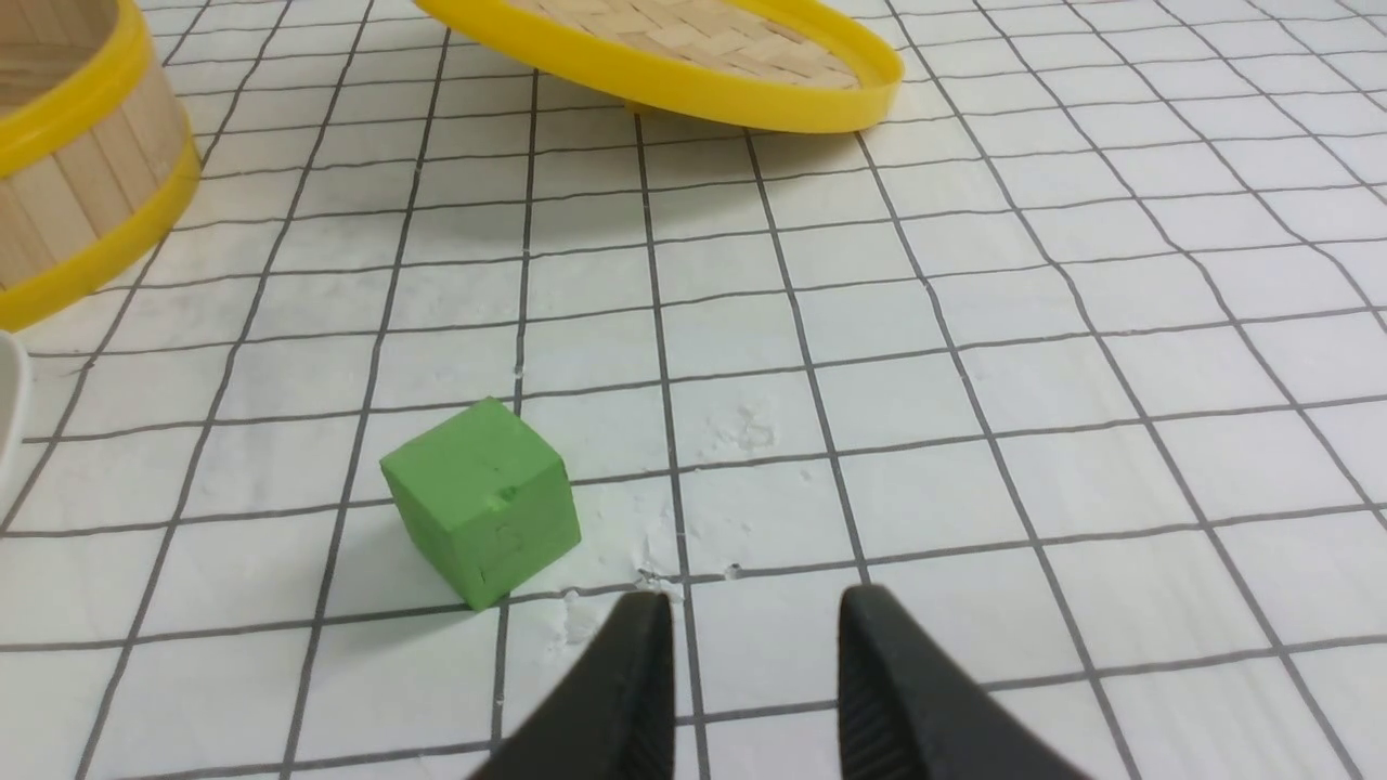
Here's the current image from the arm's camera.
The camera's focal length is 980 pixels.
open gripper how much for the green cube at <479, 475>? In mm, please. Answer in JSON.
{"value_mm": 44}

